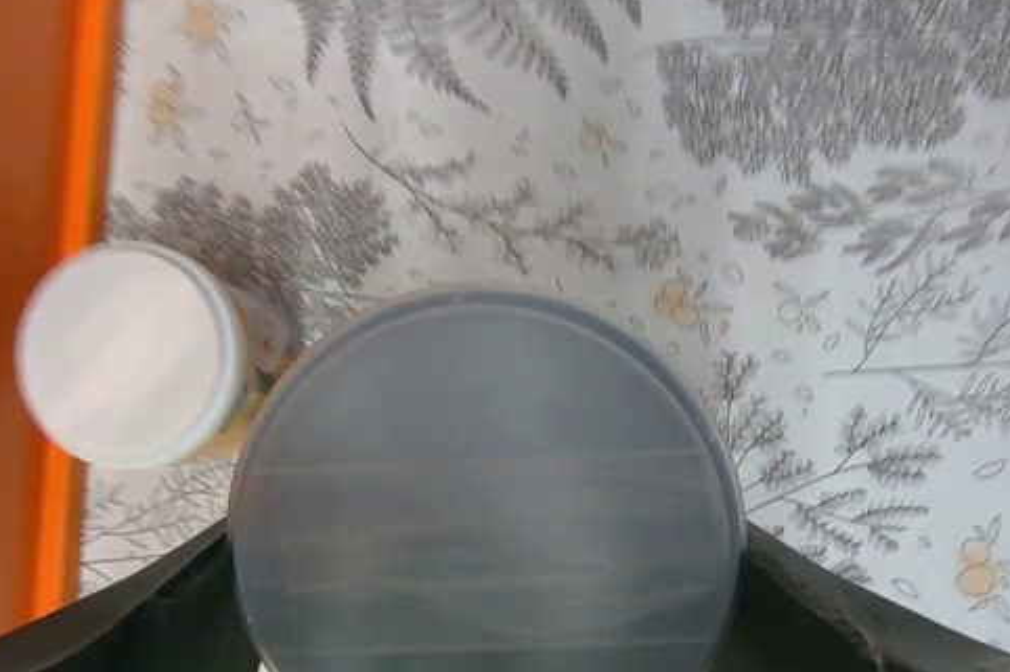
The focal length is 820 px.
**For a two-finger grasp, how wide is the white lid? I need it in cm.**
Approximately 7 cm.

